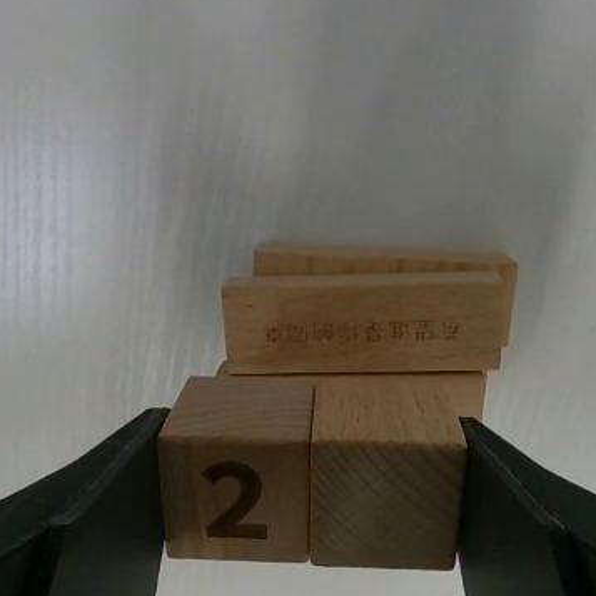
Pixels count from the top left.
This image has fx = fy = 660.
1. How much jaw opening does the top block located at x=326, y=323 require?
~0.026 m
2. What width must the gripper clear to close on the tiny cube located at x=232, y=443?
~0.029 m
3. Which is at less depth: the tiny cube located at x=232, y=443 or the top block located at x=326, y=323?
the tiny cube
